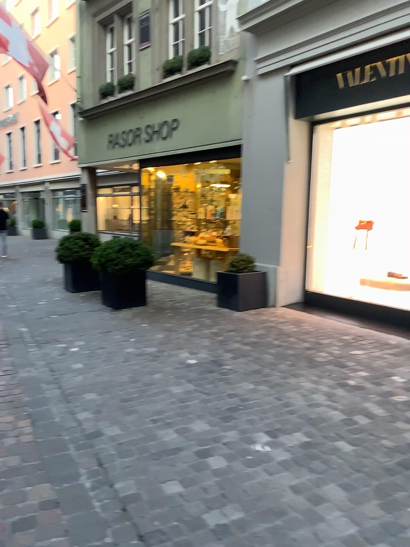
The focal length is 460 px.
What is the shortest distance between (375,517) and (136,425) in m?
1.46

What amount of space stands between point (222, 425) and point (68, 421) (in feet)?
3.21

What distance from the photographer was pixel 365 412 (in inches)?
119

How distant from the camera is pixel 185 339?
470cm

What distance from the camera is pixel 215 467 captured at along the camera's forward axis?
2367 millimetres

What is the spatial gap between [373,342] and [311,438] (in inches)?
84.5

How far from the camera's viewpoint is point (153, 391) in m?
3.39

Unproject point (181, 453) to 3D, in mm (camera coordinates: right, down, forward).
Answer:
(-125, 1026, 2520)

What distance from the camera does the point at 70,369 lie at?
12.6 ft

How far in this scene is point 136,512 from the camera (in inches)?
79.5

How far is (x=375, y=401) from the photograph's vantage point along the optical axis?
3.17 meters

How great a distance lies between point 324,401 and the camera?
10.5 feet

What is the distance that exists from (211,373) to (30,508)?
1932 millimetres

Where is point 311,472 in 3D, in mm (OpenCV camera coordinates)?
(549, 1045, 2324)

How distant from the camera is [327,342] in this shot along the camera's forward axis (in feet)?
14.9

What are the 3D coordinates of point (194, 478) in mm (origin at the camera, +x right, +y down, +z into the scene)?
(-49, 1053, 2271)

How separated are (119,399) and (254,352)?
1.53 metres
